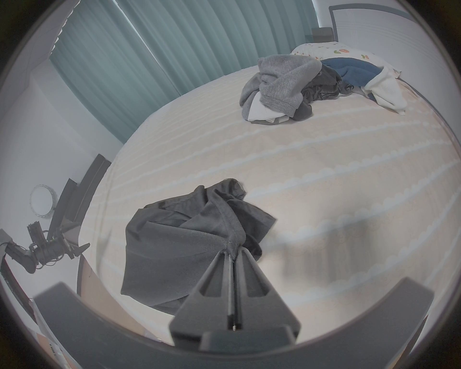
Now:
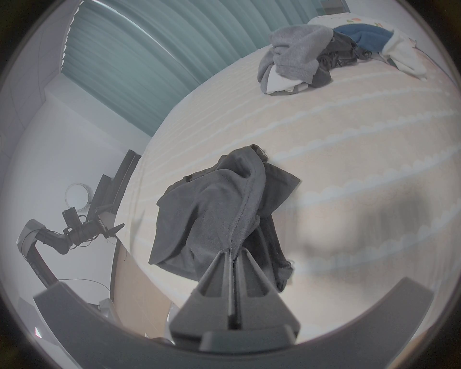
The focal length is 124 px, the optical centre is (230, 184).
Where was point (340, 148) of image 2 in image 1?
[316, 188]
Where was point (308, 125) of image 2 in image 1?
[286, 161]
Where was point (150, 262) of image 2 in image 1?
[122, 292]
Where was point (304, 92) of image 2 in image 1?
[284, 124]
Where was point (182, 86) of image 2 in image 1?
[161, 94]
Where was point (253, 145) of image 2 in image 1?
[231, 180]
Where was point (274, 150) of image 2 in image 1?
[252, 184]
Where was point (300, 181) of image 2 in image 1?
[275, 220]
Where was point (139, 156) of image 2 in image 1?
[108, 162]
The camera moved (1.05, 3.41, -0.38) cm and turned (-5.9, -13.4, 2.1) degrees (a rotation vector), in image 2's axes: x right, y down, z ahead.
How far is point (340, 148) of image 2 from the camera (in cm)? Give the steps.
Match in image 1: (316, 188)
Lens distortion: too large to triangulate
Depth ≈ 13.1 cm
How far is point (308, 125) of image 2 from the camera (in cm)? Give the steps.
Match in image 1: (286, 161)
Lens distortion: too large to triangulate
Depth ≈ 17.4 cm
